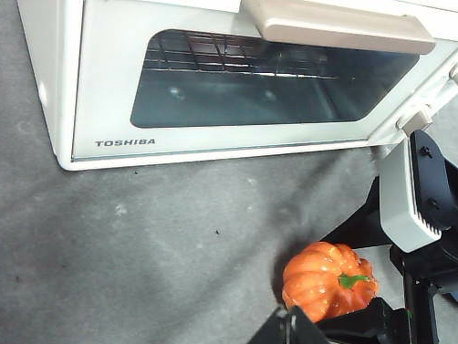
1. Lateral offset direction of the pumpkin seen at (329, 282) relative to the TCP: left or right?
I'm going with right.
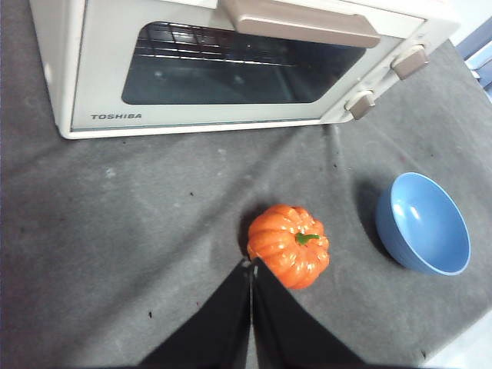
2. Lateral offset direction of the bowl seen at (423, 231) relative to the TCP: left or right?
I'm going with right.
